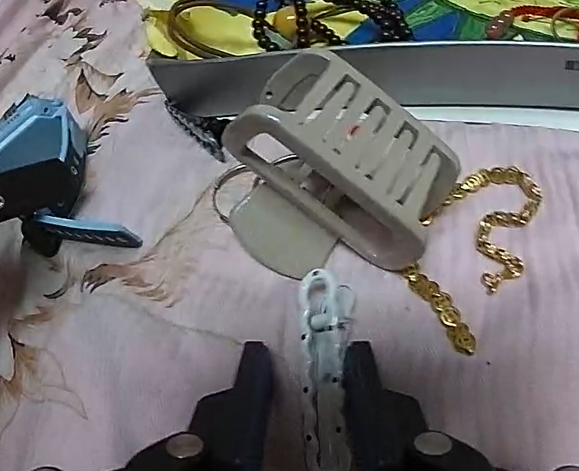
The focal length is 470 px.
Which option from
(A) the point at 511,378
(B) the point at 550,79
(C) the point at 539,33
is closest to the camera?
(A) the point at 511,378

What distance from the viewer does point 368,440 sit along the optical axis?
3.20 inches

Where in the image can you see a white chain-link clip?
(326,377)

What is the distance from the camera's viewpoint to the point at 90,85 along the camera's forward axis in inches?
10.18

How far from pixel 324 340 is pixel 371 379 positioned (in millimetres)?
24

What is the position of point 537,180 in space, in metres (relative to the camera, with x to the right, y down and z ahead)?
(0.080, -0.018, 0.136)

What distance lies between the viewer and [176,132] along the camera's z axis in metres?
0.204

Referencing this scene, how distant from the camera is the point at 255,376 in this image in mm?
105

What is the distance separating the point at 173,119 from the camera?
0.689 feet

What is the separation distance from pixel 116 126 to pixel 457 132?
16.3 centimetres

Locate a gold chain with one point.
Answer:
[486, 228]

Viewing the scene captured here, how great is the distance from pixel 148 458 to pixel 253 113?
78 millimetres

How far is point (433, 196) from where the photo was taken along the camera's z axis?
0.418 ft

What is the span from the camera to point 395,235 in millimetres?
125

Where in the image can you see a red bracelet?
(546, 19)

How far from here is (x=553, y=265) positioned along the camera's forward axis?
0.385ft

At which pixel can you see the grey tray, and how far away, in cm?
[542, 87], 14.1 cm

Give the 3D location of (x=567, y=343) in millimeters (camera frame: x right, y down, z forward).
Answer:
(71, 28, 103)

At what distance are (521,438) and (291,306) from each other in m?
0.073

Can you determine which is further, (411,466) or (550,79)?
(550,79)

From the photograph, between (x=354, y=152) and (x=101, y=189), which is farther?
(x=101, y=189)
